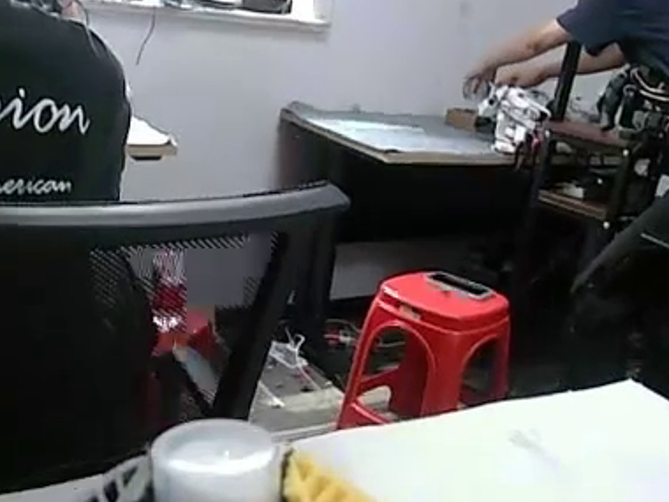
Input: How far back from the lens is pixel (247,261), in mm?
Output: 681
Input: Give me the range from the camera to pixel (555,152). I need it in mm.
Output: 2274
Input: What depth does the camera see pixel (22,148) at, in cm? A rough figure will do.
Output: 73
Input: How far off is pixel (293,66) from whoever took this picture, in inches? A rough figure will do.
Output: 102
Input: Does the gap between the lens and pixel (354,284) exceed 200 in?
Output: no
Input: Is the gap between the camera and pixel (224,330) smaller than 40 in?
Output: yes
